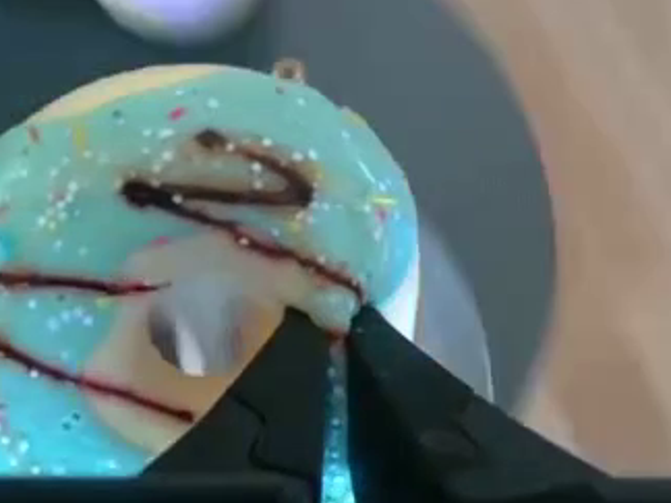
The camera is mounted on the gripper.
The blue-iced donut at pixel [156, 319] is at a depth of 112 mm.
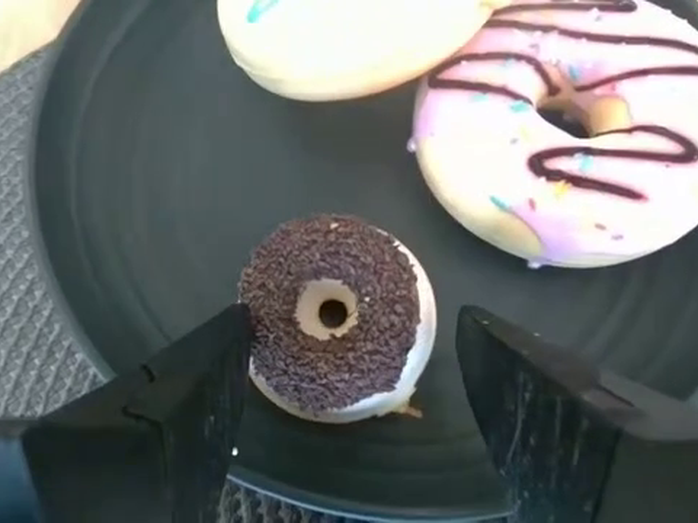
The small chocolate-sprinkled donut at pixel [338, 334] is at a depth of 104 mm.
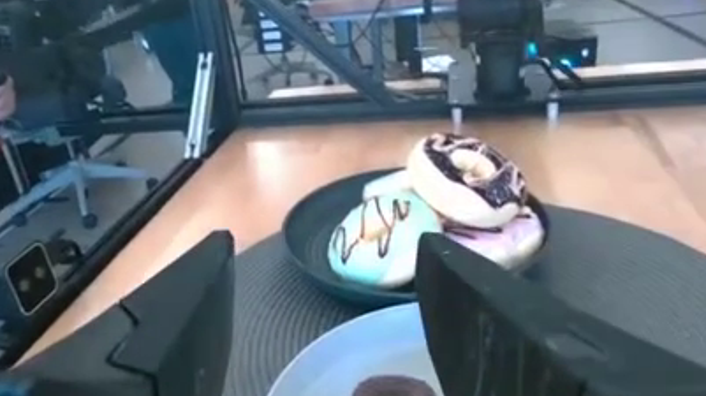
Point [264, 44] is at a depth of 791 mm.
